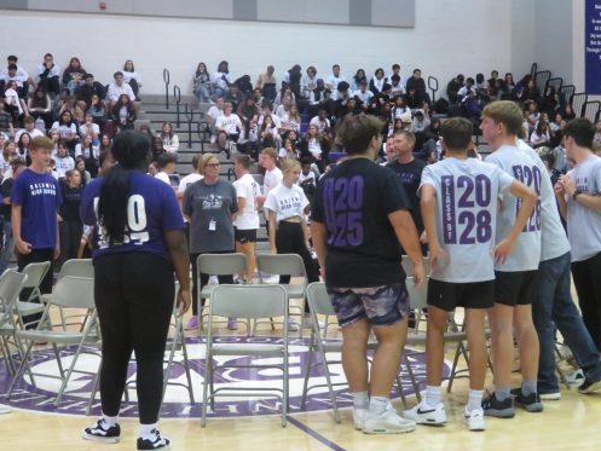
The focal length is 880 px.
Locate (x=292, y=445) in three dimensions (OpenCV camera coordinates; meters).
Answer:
(-0.04, 1.09, 4.39)

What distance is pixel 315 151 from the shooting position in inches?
646

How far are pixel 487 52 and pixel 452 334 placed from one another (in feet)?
56.6

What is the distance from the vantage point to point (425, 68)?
20766mm

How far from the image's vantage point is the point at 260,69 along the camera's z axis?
19.5 m

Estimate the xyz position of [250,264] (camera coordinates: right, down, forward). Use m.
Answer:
(-0.50, 0.39, 8.87)

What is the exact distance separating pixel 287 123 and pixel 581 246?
12.3 m

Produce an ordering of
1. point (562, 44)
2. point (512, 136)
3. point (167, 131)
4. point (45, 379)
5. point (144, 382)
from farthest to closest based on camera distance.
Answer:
point (562, 44)
point (167, 131)
point (45, 379)
point (512, 136)
point (144, 382)

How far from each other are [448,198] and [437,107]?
1568 centimetres

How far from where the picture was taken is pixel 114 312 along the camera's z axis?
4151mm

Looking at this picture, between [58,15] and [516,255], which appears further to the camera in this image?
[58,15]

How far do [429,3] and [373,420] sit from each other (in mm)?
17568

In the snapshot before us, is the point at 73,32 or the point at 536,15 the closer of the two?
the point at 73,32

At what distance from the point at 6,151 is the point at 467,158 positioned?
10763mm

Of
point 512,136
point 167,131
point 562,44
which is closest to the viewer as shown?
point 512,136

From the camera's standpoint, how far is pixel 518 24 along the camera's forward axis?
2165cm

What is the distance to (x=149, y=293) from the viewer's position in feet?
13.5

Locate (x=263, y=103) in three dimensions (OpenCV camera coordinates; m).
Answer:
(-0.76, -2.46, 17.73)

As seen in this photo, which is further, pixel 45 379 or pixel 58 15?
pixel 58 15

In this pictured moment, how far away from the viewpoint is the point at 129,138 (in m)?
4.20

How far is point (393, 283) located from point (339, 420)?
888 mm

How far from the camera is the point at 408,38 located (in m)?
20.6

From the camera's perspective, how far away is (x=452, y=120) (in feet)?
15.3
